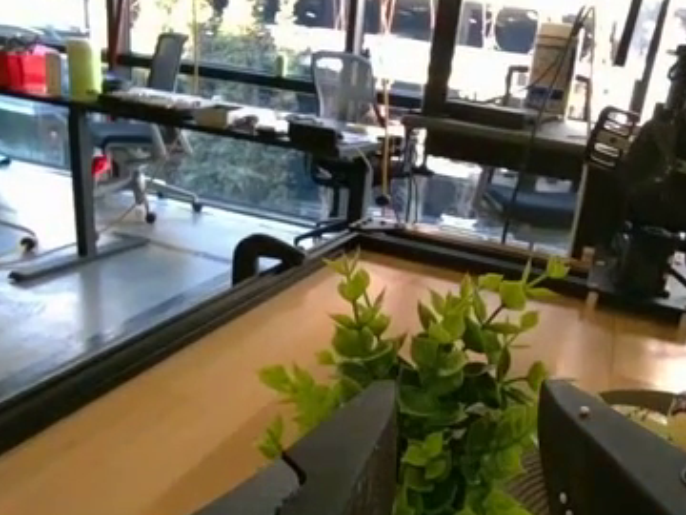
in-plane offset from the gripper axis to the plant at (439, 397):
Left 0.3cm, down 5.6cm.
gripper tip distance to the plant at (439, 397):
11.6cm.
